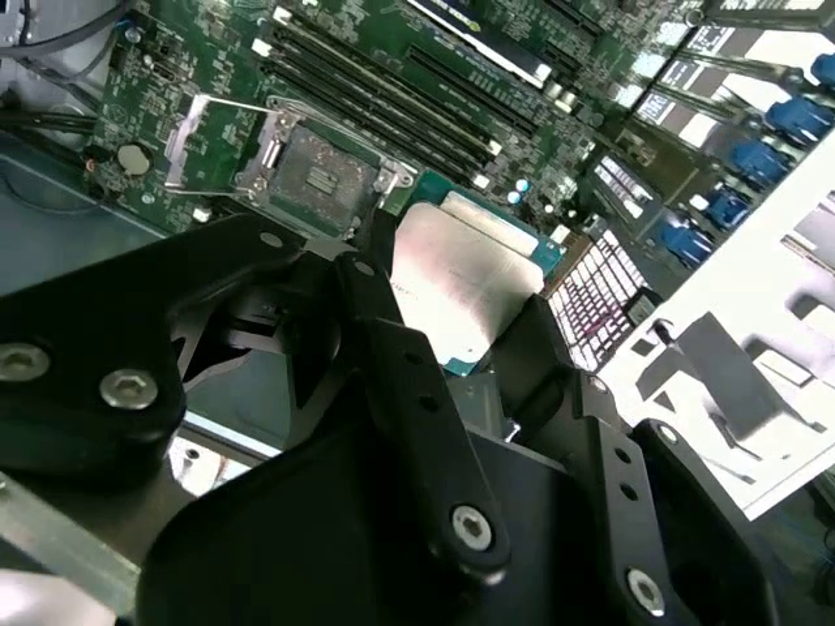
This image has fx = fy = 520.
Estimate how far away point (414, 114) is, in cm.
31.7
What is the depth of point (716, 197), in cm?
22.3
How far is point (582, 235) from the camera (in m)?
0.332
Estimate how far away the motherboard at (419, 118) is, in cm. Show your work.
Actual size ≈ 32.9 cm
Opposite edges: (99, 118), (621, 118)
Size in pixels = 621 - 99 = 522 px
Distance from the camera = focal length · actual size / size in pixels = 520 · 32.9 / 522 = 32.8 cm
